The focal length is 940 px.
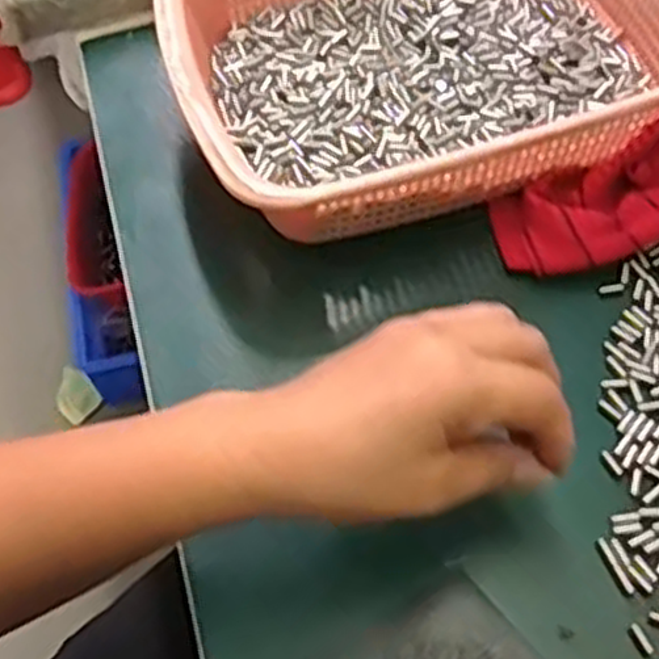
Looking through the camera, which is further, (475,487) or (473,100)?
(473,100)

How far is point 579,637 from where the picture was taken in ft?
1.32

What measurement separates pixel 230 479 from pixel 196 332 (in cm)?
17.5

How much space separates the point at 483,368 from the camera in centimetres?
35.1

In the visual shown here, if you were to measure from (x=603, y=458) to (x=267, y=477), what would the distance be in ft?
0.59

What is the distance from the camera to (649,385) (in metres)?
0.46

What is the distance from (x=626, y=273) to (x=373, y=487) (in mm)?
221

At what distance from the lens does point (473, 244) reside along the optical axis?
509 millimetres

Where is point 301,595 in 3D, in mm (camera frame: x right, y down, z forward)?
(-12, 116, 418)

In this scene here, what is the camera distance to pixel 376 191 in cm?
46.4

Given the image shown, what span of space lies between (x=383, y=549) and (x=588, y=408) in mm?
122

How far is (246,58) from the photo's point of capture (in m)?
0.55

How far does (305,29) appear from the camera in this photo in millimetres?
573

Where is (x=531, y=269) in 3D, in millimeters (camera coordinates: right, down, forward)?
(108, -32, 495)

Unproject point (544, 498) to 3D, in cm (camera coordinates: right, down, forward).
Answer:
(9.9, 7.8, 43.3)

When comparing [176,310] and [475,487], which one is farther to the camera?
[176,310]

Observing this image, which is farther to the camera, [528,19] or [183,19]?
[528,19]

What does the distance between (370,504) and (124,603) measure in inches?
13.64

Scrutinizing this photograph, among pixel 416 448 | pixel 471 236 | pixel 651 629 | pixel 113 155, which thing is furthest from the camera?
pixel 113 155

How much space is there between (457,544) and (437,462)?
0.09 m

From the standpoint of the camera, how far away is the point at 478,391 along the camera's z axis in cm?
34.4

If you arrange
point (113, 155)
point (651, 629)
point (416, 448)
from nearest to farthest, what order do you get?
point (416, 448) → point (651, 629) → point (113, 155)

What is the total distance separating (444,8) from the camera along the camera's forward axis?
574 millimetres
